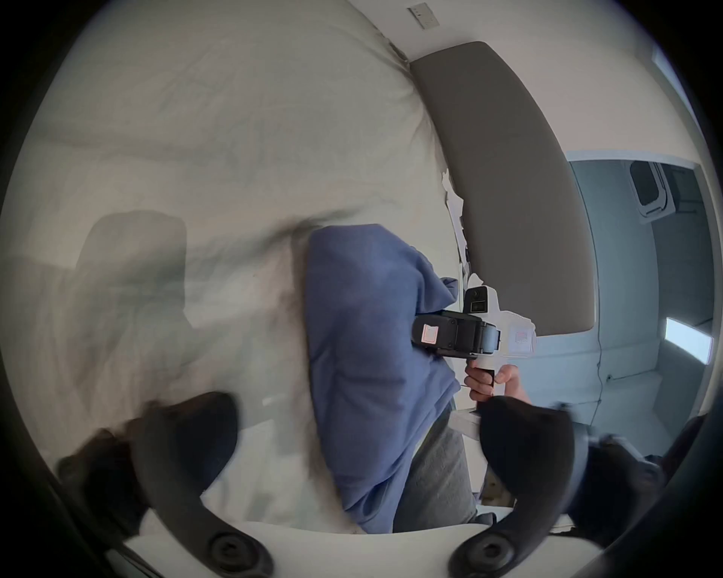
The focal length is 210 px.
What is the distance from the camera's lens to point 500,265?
65.4cm

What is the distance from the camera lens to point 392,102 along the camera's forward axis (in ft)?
1.063

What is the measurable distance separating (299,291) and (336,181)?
0.318 feet

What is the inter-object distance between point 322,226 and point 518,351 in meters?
0.275

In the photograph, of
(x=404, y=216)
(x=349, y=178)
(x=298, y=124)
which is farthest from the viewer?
(x=404, y=216)

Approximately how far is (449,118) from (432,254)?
797 millimetres

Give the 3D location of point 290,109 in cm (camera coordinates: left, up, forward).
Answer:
(5.5, 13.9, 12.1)

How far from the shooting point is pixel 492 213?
2.133 feet

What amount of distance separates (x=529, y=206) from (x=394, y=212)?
666 mm

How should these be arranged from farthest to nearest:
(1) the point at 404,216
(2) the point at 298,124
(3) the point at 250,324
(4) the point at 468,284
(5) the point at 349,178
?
(4) the point at 468,284 → (1) the point at 404,216 → (5) the point at 349,178 → (2) the point at 298,124 → (3) the point at 250,324

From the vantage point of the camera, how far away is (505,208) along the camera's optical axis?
61.8 centimetres

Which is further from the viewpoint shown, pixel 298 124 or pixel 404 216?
pixel 404 216

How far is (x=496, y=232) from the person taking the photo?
650mm

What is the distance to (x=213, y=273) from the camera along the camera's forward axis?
0.084m

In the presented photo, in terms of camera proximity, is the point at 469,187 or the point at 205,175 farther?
the point at 469,187

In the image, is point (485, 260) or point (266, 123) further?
point (485, 260)

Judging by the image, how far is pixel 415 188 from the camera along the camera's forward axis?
0.325 m

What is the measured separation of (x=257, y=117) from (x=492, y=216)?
2.586ft

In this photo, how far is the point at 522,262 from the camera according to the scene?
604 millimetres

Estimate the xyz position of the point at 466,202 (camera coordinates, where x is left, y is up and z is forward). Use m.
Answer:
(-0.395, 0.330, 0.704)

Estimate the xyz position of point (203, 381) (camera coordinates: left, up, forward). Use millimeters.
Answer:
(71, -41, 73)

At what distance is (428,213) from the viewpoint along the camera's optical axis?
36.4 cm

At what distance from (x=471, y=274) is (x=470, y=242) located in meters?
0.124
